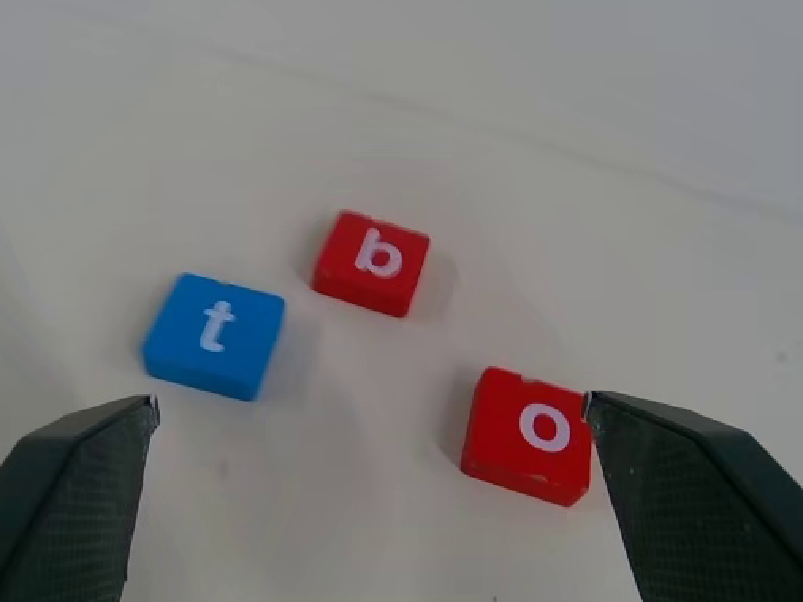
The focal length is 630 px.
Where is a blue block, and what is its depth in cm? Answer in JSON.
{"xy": [216, 330], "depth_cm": 17.1}
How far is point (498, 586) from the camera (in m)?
0.147
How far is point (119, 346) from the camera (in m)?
0.173
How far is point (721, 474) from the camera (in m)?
0.069
